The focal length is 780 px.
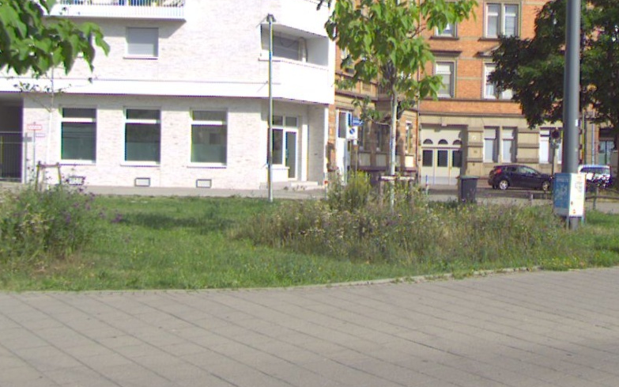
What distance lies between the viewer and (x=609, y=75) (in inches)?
1229

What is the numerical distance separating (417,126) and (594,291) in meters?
39.6

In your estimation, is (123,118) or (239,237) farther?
(123,118)

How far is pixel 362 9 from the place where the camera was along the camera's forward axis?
11676 mm

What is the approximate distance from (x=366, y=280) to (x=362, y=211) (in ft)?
12.0

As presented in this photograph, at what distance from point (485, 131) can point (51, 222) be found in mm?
41261

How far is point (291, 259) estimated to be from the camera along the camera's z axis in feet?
32.8

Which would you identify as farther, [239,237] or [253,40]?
[253,40]

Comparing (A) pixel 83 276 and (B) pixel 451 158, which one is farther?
(B) pixel 451 158

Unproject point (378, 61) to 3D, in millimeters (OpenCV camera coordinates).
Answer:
(1076, -1979, 12116)

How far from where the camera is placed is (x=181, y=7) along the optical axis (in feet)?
105

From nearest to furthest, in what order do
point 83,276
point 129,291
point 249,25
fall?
point 129,291 < point 83,276 < point 249,25

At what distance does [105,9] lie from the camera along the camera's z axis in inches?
1263

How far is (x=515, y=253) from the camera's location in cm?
1103

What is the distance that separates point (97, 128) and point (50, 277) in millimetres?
26521

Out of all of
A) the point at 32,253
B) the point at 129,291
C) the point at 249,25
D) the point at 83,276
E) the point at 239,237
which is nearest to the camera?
the point at 129,291

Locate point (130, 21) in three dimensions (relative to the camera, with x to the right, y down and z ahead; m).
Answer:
(-7.42, -6.87, 32.73)

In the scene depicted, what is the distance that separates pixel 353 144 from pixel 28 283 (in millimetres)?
32163

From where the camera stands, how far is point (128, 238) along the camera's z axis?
39.9ft

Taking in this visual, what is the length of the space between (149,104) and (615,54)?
19070 mm

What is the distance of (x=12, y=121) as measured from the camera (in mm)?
41217

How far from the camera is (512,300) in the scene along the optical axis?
26.2ft

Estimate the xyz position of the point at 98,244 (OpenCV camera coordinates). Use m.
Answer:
(-2.95, 0.69, 11.11)
